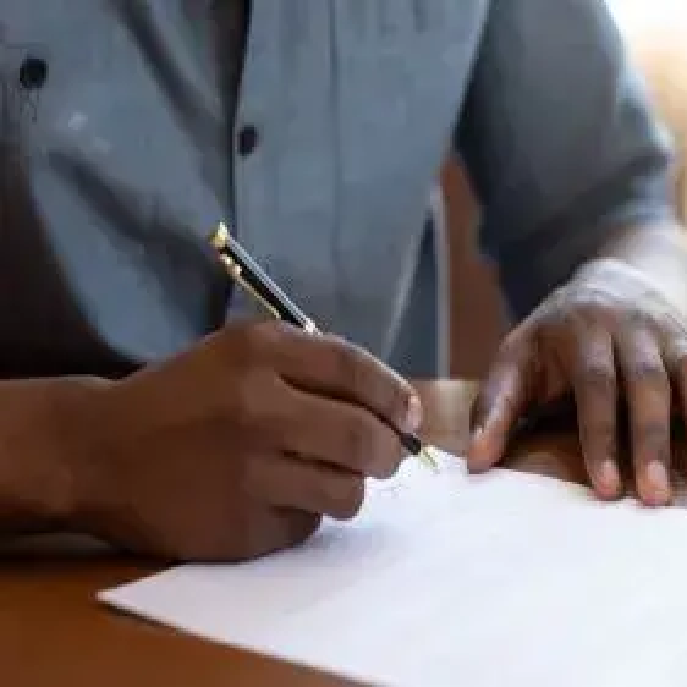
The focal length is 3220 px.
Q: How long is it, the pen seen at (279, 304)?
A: 0.13 m.
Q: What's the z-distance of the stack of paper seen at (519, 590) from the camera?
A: 1.25 m.
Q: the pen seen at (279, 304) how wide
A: 0.01 m.
